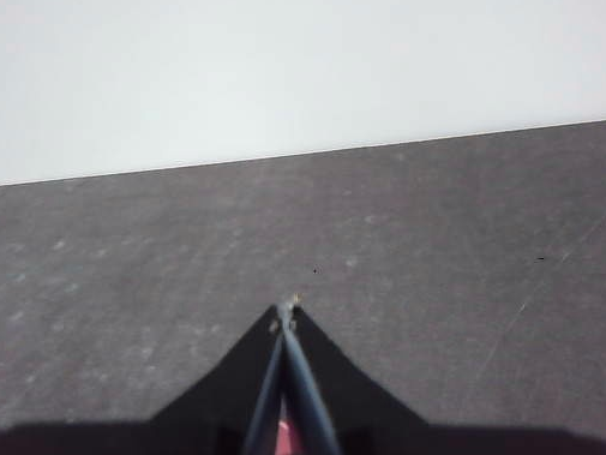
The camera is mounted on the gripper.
the point at column 221, row 33 distance from viewpoint = 0.745 m
the point at column 237, row 327 depth estimate = 0.535 m
camera-to-point at column 471, row 64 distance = 0.735 m
sensor-to-point at column 78, row 184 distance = 0.875 m
